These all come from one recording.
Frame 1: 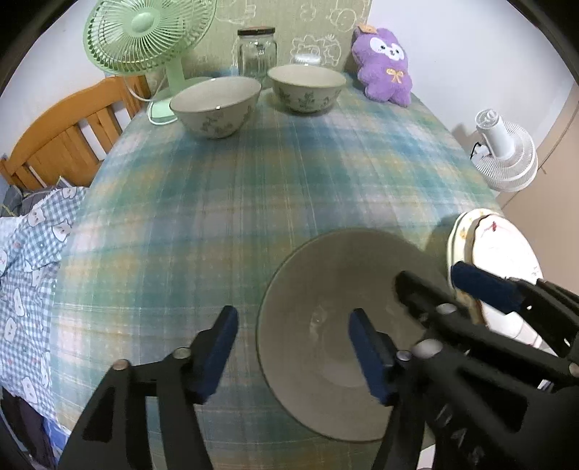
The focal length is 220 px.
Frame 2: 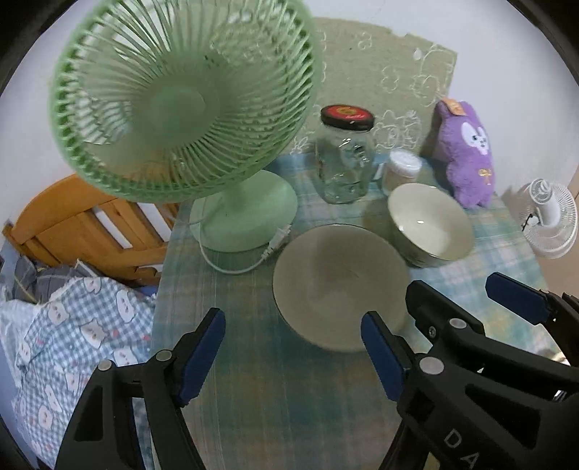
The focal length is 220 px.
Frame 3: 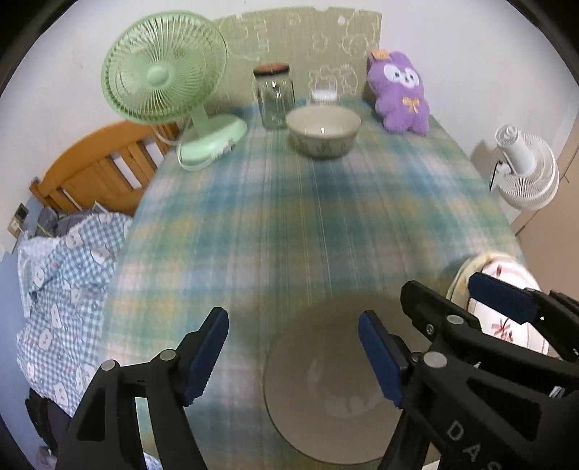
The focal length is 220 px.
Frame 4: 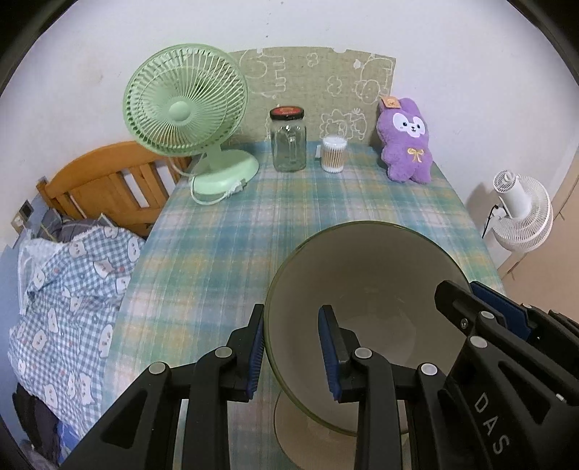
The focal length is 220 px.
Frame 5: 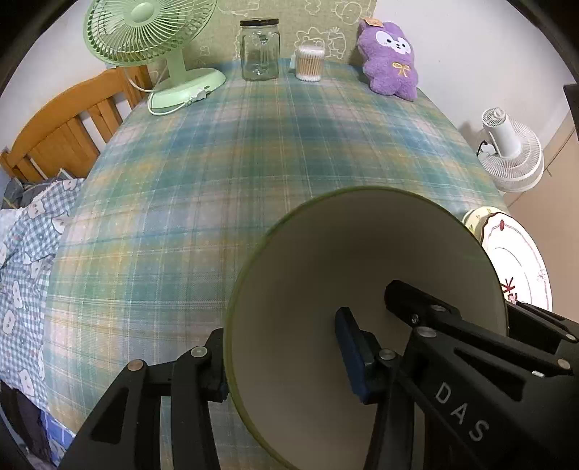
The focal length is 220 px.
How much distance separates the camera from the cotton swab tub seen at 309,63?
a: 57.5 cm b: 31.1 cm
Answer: b: 31.1 cm
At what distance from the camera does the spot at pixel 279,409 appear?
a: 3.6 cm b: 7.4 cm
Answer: b: 7.4 cm
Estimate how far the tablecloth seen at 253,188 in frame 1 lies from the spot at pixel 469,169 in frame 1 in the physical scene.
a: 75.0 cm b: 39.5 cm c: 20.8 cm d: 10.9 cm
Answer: b: 39.5 cm
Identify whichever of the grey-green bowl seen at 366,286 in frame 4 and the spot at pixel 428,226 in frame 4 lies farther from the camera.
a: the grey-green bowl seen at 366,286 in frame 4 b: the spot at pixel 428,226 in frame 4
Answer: b: the spot at pixel 428,226 in frame 4
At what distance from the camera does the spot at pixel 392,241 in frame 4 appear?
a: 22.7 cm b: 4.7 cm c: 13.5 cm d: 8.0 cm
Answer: c: 13.5 cm
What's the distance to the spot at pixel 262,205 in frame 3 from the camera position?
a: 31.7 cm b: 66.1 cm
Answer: a: 31.7 cm
